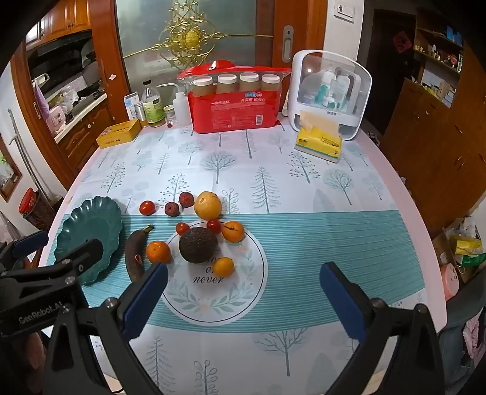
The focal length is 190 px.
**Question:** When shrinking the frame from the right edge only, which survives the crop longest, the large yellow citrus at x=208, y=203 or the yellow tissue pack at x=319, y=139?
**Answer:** the large yellow citrus

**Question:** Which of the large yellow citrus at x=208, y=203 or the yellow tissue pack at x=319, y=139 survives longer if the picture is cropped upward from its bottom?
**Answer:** the yellow tissue pack

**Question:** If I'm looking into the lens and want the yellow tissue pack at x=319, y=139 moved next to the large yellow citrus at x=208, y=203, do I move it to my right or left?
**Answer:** right

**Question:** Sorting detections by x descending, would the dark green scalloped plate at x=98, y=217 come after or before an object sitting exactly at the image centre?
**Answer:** after

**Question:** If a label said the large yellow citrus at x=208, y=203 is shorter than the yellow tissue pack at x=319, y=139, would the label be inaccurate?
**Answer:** no

